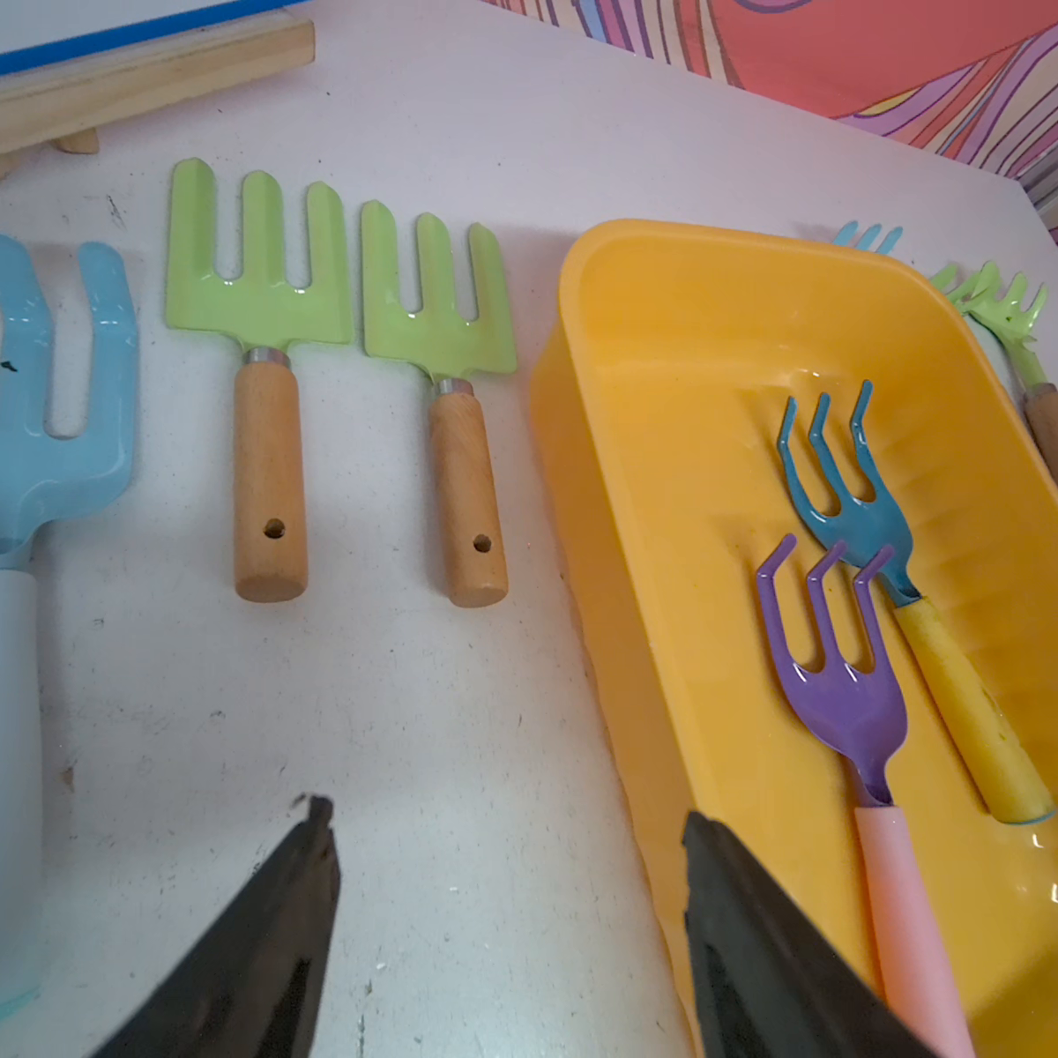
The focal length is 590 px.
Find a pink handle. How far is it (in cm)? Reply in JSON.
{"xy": [917, 975], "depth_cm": 22.5}
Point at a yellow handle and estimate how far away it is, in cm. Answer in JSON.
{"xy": [1005, 773], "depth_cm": 27.4}
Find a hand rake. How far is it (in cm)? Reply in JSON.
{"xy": [0, 482], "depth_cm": 18.0}
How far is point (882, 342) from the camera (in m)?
0.330
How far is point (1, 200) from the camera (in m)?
0.219
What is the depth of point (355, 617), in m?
0.211
